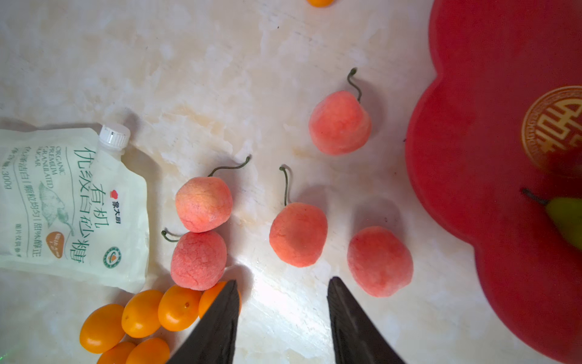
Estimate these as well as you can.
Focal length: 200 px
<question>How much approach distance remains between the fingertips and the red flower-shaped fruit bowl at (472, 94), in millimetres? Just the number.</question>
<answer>93</answer>
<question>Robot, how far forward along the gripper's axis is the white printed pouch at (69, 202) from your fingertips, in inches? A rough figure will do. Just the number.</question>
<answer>4</answer>
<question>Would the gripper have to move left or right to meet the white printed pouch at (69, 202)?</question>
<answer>left</answer>
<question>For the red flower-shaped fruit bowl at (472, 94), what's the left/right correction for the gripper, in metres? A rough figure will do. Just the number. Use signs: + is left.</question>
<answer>-0.14</answer>
